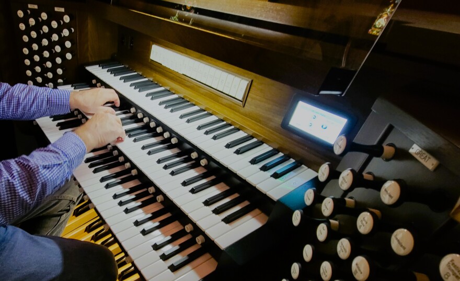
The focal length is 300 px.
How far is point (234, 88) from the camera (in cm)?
79.6
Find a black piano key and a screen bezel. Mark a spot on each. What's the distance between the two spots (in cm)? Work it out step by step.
Black piano key: pixel (186, 259), depth ≈ 62.5 cm
Screen bezel: pixel (321, 107), depth ≈ 65.3 cm
Difference in the image plane ≈ 42.5 cm
Depth difference = 65.3 − 62.5 = 2.8 cm
Distance = √(difference in the image plane² + depth difference²) = √(42.5² + 2.8²) = 42.6 cm
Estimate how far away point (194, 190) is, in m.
0.680
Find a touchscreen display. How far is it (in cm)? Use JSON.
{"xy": [317, 122], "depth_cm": 66.3}
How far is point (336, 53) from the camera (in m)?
0.553
